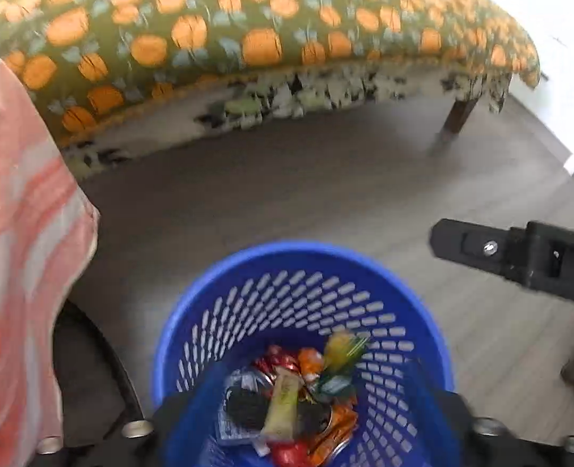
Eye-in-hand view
Prompt: 50 centimetres — is the red wrapper at (294, 460) closer than that to the camera?
Response: yes

Prompt: Quick one: depth of the orange-and-green patterned cover at (262, 25)? (in cm)
Response: 33.7

Prompt: Measure the red wrapper at (294, 460) to the point at (538, 95), straight line. (in cm)
Response: 171.8

Prompt: the depth at the point at (155, 120)? (in cm)
Response: 45.2

Prompt: Depth estimate for the blue perforated basket at (305, 251), please. (in cm)
Response: 29.9

Prompt: What's the depth to the pale green wrapper at (284, 407)? (in cm)
Response: 34.8

Prompt: I'd like the distance from the camera to the point at (339, 41). (in cm)
Response: 38.1

